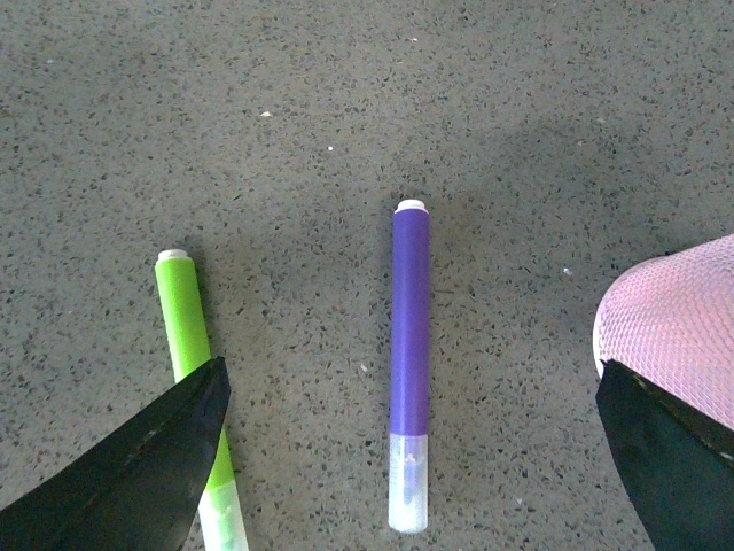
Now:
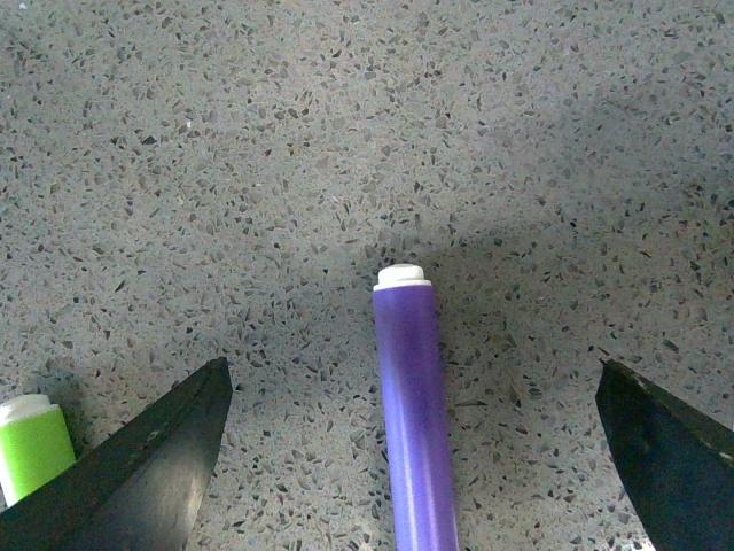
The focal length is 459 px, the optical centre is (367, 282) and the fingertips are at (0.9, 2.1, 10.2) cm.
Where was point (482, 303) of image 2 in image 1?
[457, 233]
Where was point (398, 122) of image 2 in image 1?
[419, 123]
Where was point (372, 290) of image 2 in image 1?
[392, 215]
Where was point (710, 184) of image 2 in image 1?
[600, 181]
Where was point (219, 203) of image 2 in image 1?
[305, 156]
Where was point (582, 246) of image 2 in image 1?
[521, 207]
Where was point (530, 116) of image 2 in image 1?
[498, 129]
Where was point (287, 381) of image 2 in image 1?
[334, 264]
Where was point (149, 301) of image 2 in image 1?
[254, 208]
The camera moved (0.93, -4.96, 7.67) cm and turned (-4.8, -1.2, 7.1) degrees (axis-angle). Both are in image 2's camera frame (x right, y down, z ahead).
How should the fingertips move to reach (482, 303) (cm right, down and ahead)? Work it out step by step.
In image 1: (457, 233)
Lens distortion: small
With the camera's turn undone = (457, 233) rotated by (4.8, 1.2, -7.1) degrees = (459, 182)
Parallax in y = 182 - 303 = -121 px
Pixels from centre = 182 - 282 = -100 px
Depth = (focal length × move down - pixels from centre × move ahead) / parallax = (459 × (-4.96) - (-100) × 7.67) / (-121) = (-2276.64 - (-767)) / (-121) = -1509.64 / (-121) = 12.5 cm
Right of the camera = (x - centre x) × depth / focal length = (482 - 367) × 12.5 / 459 = 3.1 cm
Down from the camera = (y - centre y) × depth / focal length = (303 - 282) × 12.5 / 459 = 0.6 cm
Offset = (right, down, depth) - fingertips = (3.1, 0.6, 12.5) - (0.9, 2.1, 10.2) = (2.2, -1.5, 2.3) cm
Between the fingers? no
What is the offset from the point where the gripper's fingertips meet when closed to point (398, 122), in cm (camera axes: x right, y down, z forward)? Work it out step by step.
In image 1: (419, 123)
Lens distortion: small
With the camera's turn undone = (419, 123) rotated by (4.8, 1.2, -7.1) degrees = (407, 72)
Parallax in y = 72 - 122 = -50 px
Pixels from centre = 72 - 282 = -210 px
Depth = (focal length × move down - pixels from centre × move ahead) / parallax = (459 × (-4.96) - (-210) × 7.67) / (-50) = (-2276.64 - (-1610.7)) / (-50) = -665.94 / (-50) = 13.3 cm
Right of the camera = (x - centre x) × depth / focal length = (398 - 367) × 13.3 / 459 = 0.9 cm
Down from the camera = (y - centre y) × depth / focal length = (122 - 282) × 13.3 / 459 = -4.6 cm
Offset = (right, down, depth) - fingertips = (0.9, -4.6, 13.3) - (0.9, 2.1, 10.2) = (0.0, -6.7, 3.1) cm
Between the fingers? no
